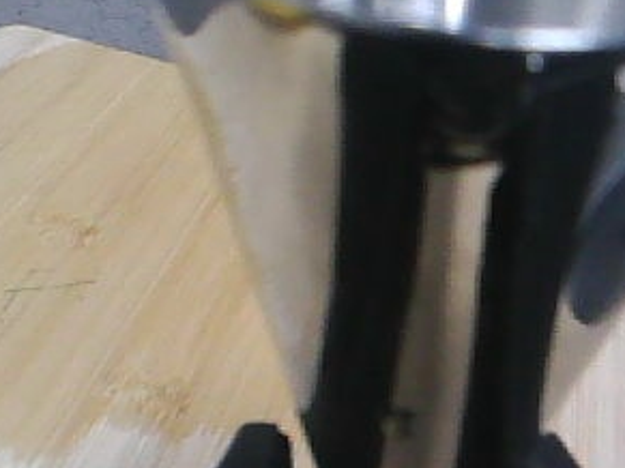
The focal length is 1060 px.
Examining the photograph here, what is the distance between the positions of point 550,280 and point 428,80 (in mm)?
19

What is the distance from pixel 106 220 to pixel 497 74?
23.3 cm

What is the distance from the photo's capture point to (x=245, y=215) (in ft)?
0.268

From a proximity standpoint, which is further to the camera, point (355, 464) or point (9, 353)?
point (9, 353)

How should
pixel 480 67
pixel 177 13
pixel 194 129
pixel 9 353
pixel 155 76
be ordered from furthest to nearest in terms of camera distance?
pixel 155 76, pixel 194 129, pixel 9 353, pixel 177 13, pixel 480 67

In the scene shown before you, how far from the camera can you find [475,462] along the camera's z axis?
3.50 inches

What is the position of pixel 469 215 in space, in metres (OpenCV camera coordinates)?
(0.010, -0.001, 0.069)

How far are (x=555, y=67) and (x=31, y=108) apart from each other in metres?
0.284

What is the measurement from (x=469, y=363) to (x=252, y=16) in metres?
0.030

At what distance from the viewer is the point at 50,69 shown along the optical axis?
348mm

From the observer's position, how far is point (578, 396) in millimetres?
252

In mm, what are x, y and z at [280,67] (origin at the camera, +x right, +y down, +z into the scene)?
(-2, -11, 70)

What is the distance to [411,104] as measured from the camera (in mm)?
65

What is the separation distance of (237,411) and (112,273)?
5.5cm

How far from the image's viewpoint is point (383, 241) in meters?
0.072

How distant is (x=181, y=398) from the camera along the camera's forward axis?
9.29 inches

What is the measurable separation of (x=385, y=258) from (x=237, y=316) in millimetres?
190

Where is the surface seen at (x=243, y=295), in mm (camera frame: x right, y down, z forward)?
(-17, 15, 268)

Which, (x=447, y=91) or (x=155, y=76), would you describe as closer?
(x=447, y=91)

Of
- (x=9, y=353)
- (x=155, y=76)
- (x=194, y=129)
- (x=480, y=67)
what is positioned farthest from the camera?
(x=155, y=76)

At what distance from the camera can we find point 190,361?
0.246 meters

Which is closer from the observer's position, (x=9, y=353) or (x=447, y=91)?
(x=447, y=91)

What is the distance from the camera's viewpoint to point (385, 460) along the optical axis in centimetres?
8.7
